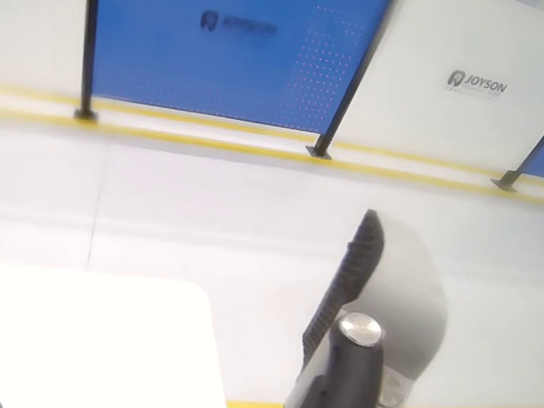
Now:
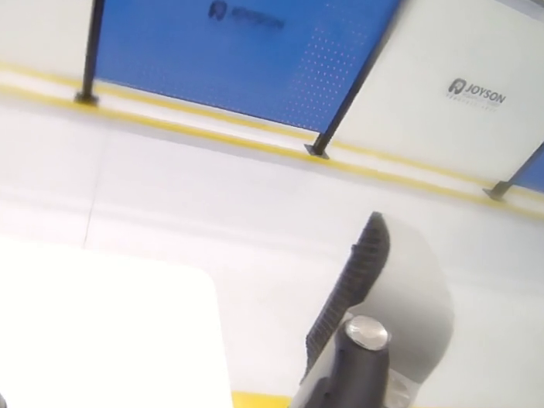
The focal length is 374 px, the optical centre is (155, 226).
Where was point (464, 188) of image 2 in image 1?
[472, 180]
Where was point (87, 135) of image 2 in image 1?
[87, 151]
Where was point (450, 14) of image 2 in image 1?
[443, 7]
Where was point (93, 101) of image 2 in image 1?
[92, 117]
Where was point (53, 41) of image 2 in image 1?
[49, 61]
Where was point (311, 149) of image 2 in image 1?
[312, 150]
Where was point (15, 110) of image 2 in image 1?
[15, 131]
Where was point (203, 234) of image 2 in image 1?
[206, 243]
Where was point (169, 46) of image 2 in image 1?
[164, 59]
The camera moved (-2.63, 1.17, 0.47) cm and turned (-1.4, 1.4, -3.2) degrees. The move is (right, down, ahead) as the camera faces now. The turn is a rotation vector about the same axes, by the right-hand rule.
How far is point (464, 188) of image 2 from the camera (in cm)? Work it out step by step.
In image 1: (472, 180)
Lens distortion: too large to triangulate
Estimated depth ≈ 238.3 cm
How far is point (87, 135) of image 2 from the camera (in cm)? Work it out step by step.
In image 1: (87, 151)
Lens distortion: small
With the camera's turn undone = (87, 151) rotated by (1.4, -1.4, 3.2) degrees = (82, 137)
Disparity in x = 82 - 87 = -5 px, too small to triangulate
Estimated depth ≈ 182.7 cm
